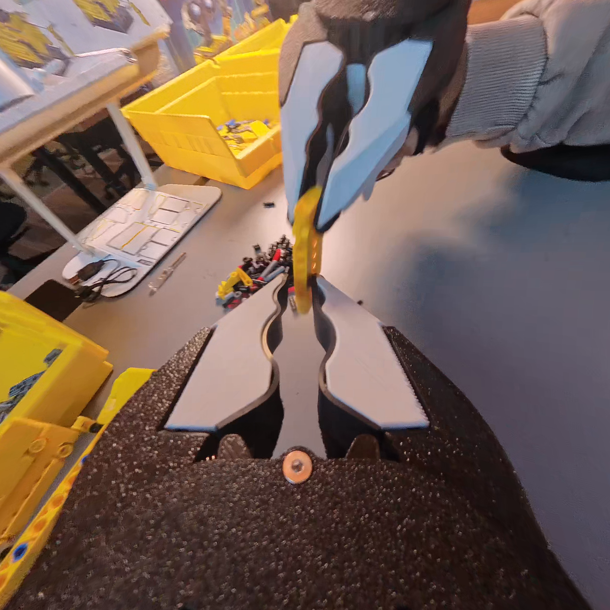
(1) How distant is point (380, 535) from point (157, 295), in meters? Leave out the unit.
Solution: 0.319
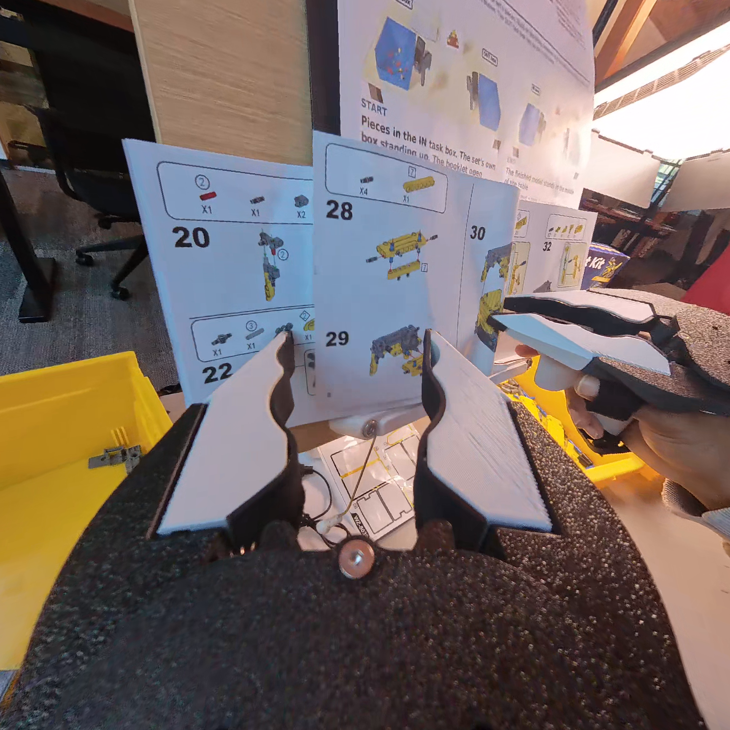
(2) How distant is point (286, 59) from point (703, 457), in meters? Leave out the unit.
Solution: 0.309
